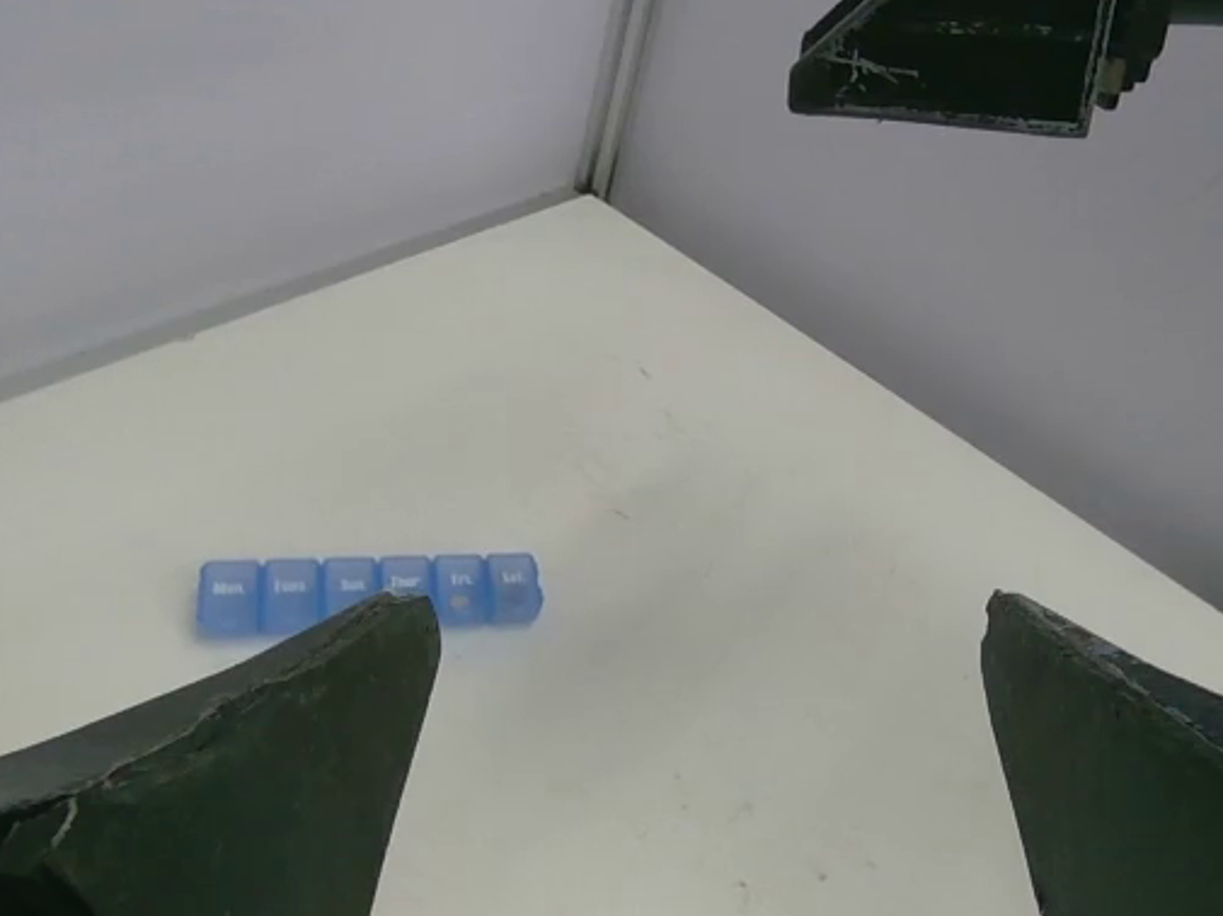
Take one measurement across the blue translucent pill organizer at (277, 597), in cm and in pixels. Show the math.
True size ≈ 17.1 cm
Opposite edges: (196, 600), (540, 588)
Size in the image = √((540 − 196)² + (600 − 588)²) = 344 px
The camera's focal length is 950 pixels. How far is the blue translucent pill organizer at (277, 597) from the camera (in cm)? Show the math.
Depth = focal length × true size ÷ size in the image = 950 × 17.1 ÷ 344 = 47.2 cm
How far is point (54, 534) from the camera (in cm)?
49.0
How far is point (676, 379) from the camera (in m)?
0.727
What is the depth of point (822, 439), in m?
0.726
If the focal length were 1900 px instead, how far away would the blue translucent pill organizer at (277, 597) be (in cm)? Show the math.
Depth = focal length × true size ÷ size in the image = 1900 × 17.1 ÷ 344 = 94.4 cm
